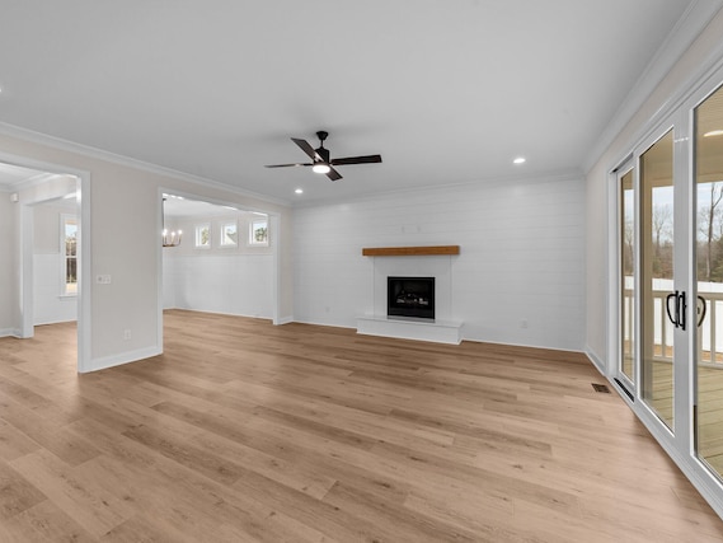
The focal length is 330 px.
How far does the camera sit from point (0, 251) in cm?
543

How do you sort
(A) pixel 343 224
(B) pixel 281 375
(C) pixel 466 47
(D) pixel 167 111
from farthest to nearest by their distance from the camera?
1. (A) pixel 343 224
2. (B) pixel 281 375
3. (D) pixel 167 111
4. (C) pixel 466 47

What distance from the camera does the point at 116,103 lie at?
2706mm

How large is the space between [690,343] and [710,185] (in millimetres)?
946

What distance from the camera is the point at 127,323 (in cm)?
413

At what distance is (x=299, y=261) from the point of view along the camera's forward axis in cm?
725

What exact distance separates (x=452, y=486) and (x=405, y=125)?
304cm

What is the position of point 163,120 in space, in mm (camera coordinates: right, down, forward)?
(-1921, -1460, 3042)

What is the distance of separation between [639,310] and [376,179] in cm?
370

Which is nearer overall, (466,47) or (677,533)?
(677,533)

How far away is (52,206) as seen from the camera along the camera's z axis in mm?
6388

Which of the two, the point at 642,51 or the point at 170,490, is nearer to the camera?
the point at 170,490

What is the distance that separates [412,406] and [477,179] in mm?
3891

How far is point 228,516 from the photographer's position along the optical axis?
160 cm

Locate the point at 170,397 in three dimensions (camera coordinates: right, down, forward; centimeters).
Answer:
(-184, 121, 303)

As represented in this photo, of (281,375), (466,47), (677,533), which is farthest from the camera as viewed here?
(281,375)

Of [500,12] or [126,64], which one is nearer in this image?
[500,12]

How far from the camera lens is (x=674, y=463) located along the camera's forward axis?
2.19m

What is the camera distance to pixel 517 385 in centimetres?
353

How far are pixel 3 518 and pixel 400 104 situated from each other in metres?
3.68

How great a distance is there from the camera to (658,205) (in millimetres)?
2717

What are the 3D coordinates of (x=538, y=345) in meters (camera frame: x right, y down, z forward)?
(2.71, 1.14, 5.19)

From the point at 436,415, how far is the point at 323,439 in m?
1.01
